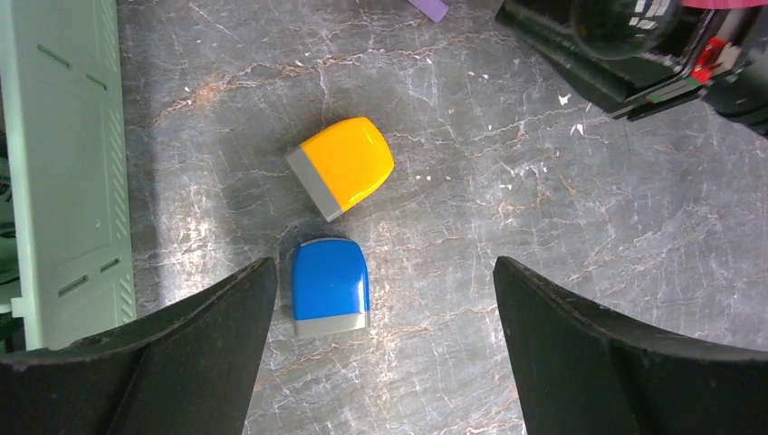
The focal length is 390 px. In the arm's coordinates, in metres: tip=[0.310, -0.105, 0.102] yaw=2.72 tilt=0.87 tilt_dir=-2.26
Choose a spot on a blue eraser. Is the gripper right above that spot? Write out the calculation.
Blue eraser: pixel (329, 285)
Where the gripper would land: (347, 246)
Offset right in the image ≈ -0.010 m
Offset up in the image ≈ -0.021 m
Image right, in the arm's axes = (cos(yaw), sin(yaw)) = (cos(2.72), sin(2.72)) = (-0.912, 0.409)
Image up, in the arm's axes = (-sin(yaw), cos(yaw)) = (-0.409, -0.912)
Move = offset right × image right + offset up × image up = -0.010 × (-0.912, 0.409) + (-0.021) × (-0.409, -0.912) = (0.018, 0.015) m
New position = tip + move = (0.310, -0.105) + (0.018, 0.015) = (0.328, -0.090) m
Length of the move = √(0.018² + 0.015²) = 0.023 m
Lined up (within 0.02 m)? 0.023 ≥ 0.02, so no
